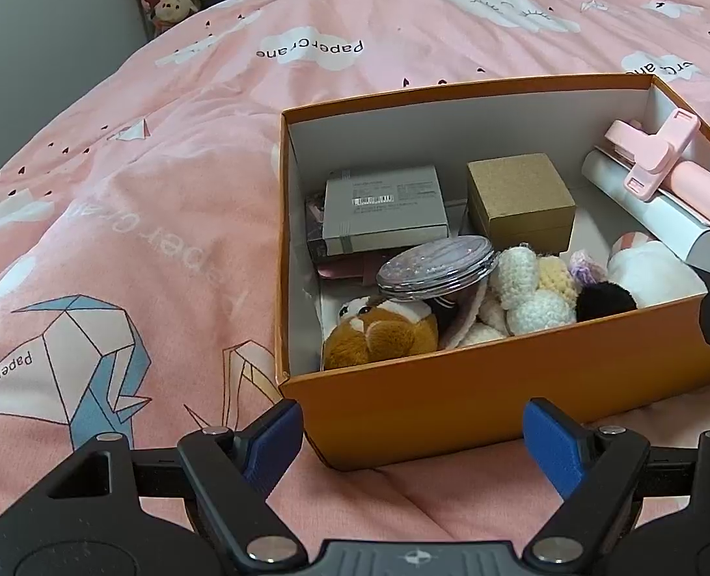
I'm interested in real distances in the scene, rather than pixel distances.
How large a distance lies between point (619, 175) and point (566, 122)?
0.062 metres

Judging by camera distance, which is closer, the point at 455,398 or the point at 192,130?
the point at 455,398

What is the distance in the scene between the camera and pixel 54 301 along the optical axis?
0.232m

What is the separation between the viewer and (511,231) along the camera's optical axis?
289 millimetres

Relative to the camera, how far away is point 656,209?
27.7cm

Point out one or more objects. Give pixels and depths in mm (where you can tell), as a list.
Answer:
- brown plush toy [382,332]: 242 mm
- grey carton [385,209]: 319 mm
- tan cube box [521,200]: 285 mm
- round silver mirror [436,269]
- orange cardboard box [479,398]: 216 mm
- pink quilt [88,222]: 289 mm

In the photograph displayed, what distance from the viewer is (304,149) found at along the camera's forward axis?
0.347 metres

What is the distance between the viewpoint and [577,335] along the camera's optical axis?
0.616 ft

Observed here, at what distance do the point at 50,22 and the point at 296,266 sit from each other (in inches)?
67.75

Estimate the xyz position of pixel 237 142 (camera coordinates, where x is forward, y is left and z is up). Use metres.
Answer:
(0.403, 0.105, 0.125)

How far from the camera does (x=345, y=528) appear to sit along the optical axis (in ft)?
0.737

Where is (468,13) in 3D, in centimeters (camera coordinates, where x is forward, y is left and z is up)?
(65.5, -16.5, 42.9)

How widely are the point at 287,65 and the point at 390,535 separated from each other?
0.600 metres

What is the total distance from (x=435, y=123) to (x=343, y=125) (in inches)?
2.63

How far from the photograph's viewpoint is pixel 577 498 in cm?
6.8

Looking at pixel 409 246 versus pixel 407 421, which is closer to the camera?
pixel 407 421

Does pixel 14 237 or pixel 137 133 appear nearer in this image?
pixel 14 237

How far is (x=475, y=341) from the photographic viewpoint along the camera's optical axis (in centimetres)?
26.4
